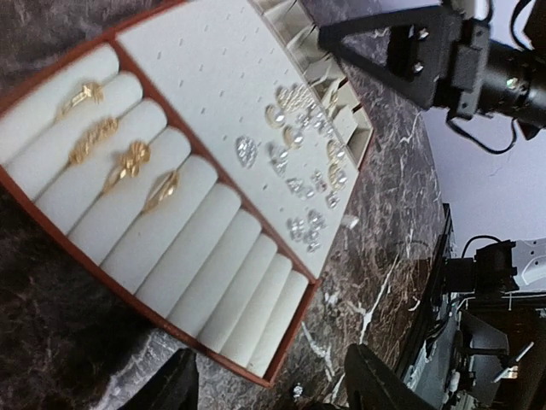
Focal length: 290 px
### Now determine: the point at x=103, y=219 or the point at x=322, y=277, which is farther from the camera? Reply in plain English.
The point at x=322, y=277.

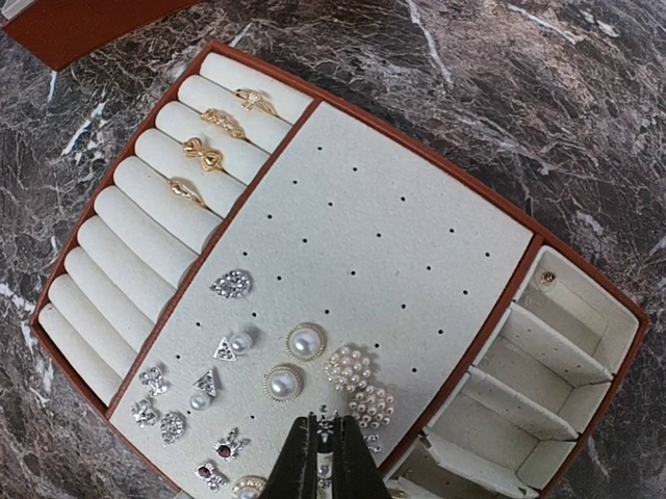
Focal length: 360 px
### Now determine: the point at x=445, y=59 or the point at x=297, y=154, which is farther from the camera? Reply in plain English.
The point at x=445, y=59.

